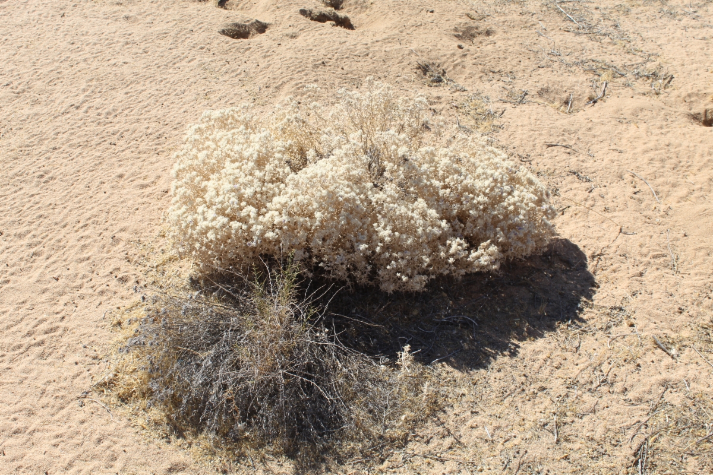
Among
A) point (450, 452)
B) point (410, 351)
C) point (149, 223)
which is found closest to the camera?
point (450, 452)

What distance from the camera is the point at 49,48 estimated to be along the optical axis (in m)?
7.07

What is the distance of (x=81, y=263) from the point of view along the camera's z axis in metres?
4.19

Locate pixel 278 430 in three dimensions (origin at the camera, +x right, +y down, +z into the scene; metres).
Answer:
(-0.52, 1.29, 3.02)

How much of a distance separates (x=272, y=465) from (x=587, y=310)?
271 centimetres

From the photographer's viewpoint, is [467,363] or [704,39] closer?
[467,363]

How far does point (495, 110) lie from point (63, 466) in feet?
19.3

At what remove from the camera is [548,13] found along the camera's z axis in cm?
854

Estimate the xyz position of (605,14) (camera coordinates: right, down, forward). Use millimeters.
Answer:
(4723, -4228, 8555)

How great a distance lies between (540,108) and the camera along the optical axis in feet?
20.3

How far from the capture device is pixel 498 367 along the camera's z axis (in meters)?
3.35

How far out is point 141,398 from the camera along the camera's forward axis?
323 centimetres

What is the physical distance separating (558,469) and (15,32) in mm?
9531

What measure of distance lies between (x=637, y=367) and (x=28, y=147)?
671 cm

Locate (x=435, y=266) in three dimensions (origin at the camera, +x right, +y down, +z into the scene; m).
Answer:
(0.64, 0.24, 3.68)

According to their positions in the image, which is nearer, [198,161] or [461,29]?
[198,161]

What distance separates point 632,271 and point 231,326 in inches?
136

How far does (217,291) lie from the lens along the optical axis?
375cm

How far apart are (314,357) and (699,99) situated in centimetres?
637

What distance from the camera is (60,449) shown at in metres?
2.94

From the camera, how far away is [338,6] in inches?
337

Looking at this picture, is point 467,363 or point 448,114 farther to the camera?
point 448,114

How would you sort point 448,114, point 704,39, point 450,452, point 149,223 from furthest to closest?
point 704,39 > point 448,114 > point 149,223 > point 450,452
